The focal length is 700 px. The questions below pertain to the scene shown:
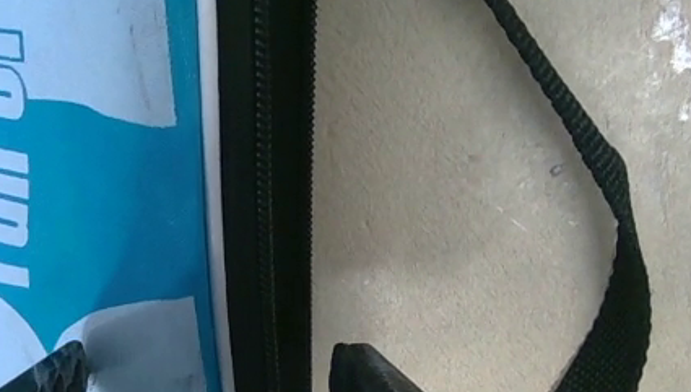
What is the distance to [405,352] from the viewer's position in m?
0.181

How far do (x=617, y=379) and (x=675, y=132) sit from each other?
0.063 metres

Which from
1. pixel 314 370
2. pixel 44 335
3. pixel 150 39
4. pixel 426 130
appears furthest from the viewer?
pixel 314 370

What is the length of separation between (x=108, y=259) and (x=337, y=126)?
0.198 ft

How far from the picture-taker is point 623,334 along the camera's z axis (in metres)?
0.178

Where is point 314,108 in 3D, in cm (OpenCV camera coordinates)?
(-0.8, -2.0, 16.1)

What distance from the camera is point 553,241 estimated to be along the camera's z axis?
171 millimetres

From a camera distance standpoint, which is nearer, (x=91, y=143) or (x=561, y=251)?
(x=91, y=143)

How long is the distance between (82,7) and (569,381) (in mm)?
144

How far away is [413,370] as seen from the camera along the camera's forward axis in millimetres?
183

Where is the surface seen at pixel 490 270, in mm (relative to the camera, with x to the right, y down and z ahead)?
(34, 18, 174)

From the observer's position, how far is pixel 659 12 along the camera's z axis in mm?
154

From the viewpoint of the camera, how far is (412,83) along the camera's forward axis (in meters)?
0.160

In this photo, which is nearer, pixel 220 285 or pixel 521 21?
pixel 220 285

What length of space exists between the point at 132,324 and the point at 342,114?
0.066 m

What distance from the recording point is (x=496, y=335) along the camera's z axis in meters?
0.179

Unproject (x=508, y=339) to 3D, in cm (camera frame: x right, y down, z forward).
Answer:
(4.0, 3.6, 17.9)

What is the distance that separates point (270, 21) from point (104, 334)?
0.071 meters

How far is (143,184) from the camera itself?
5.05 inches

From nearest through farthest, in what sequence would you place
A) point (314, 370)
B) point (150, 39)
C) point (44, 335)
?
point (150, 39) → point (44, 335) → point (314, 370)

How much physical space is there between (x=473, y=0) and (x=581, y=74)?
2.8 cm

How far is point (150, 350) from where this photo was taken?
13.7cm

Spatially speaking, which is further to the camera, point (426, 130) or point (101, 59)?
point (426, 130)
